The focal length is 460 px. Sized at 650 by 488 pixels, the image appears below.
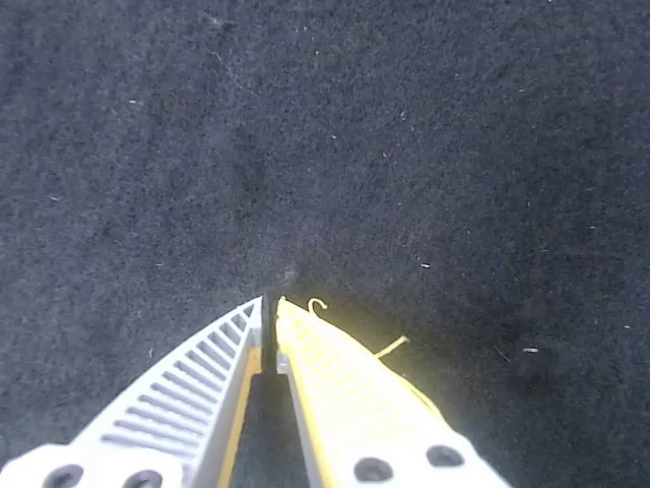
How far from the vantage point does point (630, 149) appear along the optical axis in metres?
0.142

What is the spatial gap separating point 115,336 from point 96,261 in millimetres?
21

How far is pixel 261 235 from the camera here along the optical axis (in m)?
0.133

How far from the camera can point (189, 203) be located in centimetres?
13.2

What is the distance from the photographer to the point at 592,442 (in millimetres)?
137

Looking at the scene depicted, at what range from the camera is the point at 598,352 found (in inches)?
5.44

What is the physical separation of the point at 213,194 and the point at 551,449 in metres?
0.124

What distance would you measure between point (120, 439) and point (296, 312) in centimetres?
5.2

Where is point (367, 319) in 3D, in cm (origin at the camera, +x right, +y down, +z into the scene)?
(1.5, 2.4, 13.3)

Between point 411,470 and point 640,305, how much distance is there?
11.3cm

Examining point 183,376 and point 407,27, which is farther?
point 407,27

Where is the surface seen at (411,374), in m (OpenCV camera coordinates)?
(0.028, 0.040, 0.133)

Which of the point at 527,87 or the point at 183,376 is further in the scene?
the point at 527,87

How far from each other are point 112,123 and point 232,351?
76 mm

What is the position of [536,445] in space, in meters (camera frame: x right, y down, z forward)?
(0.065, 0.061, 0.135)

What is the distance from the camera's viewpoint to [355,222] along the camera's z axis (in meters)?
0.134

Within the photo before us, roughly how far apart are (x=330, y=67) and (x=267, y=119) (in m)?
0.024

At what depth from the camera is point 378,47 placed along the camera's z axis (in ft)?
0.452

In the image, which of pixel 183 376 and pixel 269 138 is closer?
pixel 183 376

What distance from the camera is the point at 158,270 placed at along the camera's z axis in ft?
0.428

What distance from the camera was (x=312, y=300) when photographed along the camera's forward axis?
132mm
